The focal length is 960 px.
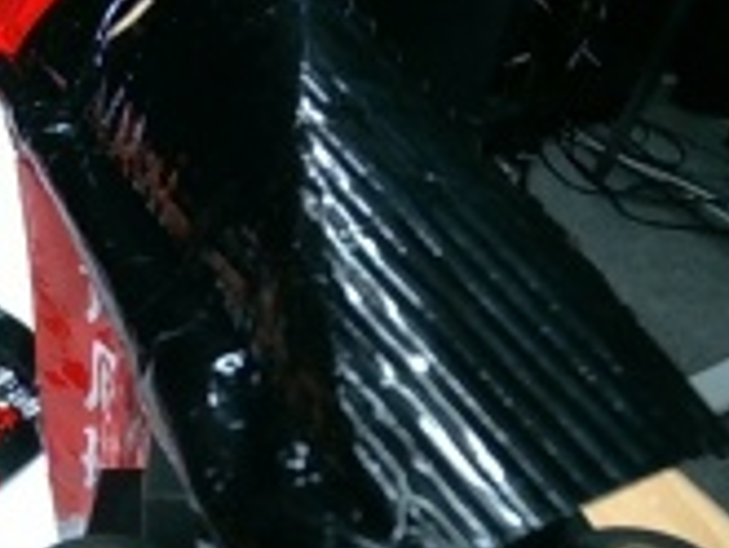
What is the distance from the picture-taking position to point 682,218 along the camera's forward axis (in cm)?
186.6

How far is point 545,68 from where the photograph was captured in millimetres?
1869

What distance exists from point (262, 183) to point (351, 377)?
0.019 m

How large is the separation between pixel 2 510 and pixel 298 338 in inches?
9.97

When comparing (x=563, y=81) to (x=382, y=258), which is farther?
(x=563, y=81)

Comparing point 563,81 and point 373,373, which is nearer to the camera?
point 373,373

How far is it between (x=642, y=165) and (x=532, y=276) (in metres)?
1.910

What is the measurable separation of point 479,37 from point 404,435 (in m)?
1.675

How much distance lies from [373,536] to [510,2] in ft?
5.386

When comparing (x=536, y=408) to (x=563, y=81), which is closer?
(x=536, y=408)

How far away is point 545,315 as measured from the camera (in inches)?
2.93

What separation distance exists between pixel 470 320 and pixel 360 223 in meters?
0.011

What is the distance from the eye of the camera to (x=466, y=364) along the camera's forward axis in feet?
0.232

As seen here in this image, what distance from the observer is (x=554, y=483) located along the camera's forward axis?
6.6 cm

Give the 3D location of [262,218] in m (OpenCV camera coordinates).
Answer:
(-0.008, -0.004, 0.077)

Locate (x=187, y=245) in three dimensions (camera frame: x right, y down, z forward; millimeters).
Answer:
(-15, -2, 79)

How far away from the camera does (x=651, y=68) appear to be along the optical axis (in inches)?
61.03

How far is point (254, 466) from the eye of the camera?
6.8cm

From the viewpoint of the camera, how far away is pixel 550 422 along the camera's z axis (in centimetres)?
6.9

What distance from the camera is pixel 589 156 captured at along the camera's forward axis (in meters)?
1.948

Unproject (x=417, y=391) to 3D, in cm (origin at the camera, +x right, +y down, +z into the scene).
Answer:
(0.4, 0.8, 6.9)
